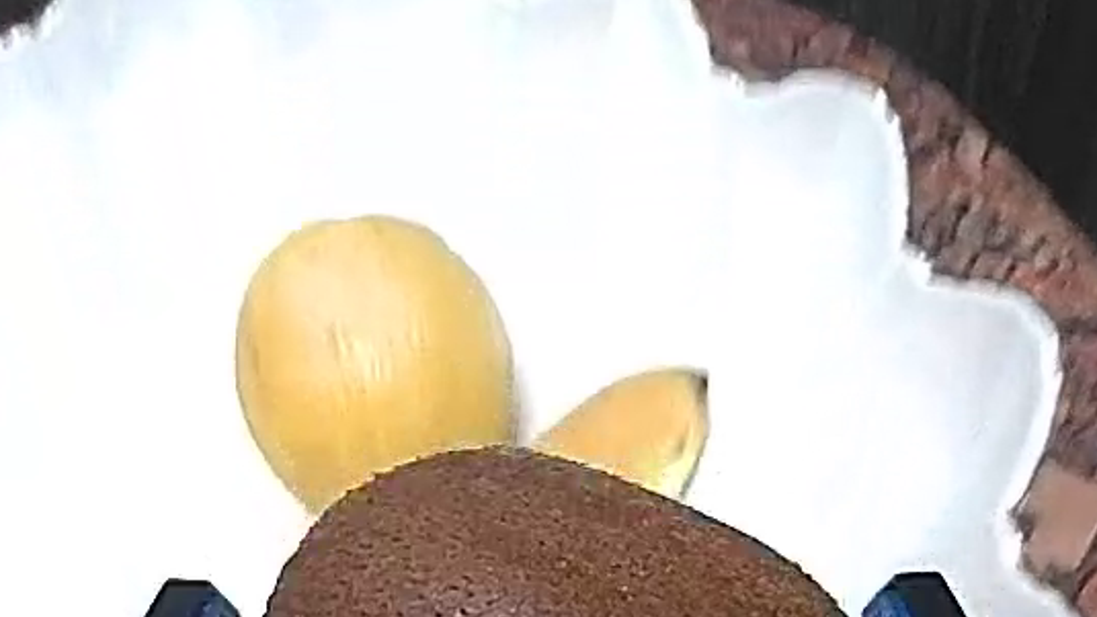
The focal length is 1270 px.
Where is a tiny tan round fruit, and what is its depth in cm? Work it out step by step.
Pixel: (366, 337)
Edge pixels: (238, 396), (490, 301)
Size in the image = sqrt((490 - 238)^2 + (396 - 301)^2) = 269 px
Real size ≈ 5.1 cm
Distance from the camera = focal length * real size / size in the image = 1270 * 5.1 / 269 = 24.1 cm
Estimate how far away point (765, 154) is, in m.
0.26
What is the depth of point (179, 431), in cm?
26.8
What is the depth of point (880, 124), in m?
0.24
